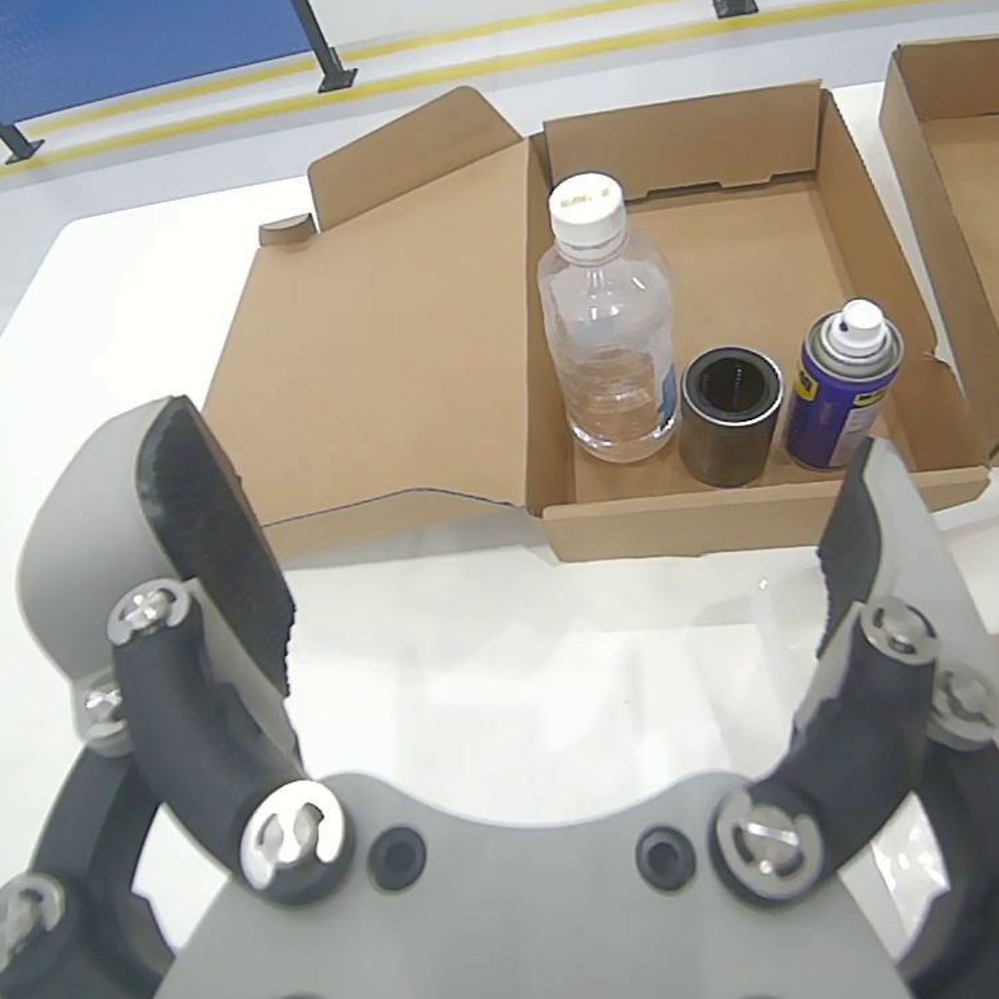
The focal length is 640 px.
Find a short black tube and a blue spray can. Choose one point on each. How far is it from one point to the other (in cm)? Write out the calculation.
Short black tube: at (731, 414), depth ≈ 31.6 cm
Blue spray can: at (845, 387), depth ≈ 29.5 cm
Gap across the image ≈ 4.8 cm
Depth gap = 31.6 - 29.5 = 2.1 cm
Distance = √(gap across the image² + depth gap²) = √(4.8² + 2.1²) = 5.2 cm
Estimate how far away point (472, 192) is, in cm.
47.7
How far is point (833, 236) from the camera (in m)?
0.453
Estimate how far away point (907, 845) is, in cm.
26.6
